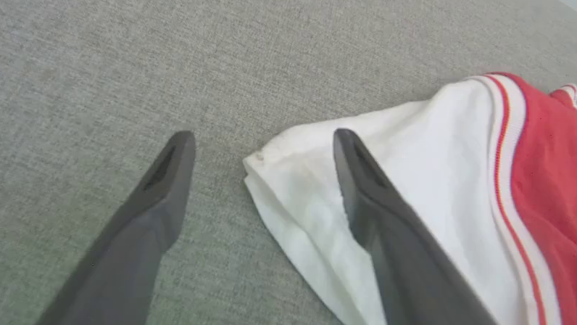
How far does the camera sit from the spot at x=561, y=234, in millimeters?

159 millimeters

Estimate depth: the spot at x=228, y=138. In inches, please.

5.2 inches

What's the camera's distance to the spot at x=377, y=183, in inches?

3.4 inches

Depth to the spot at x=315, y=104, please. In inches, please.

5.9 inches

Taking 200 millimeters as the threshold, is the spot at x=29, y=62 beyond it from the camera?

no

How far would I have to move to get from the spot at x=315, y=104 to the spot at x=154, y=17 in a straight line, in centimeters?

7.8 centimeters

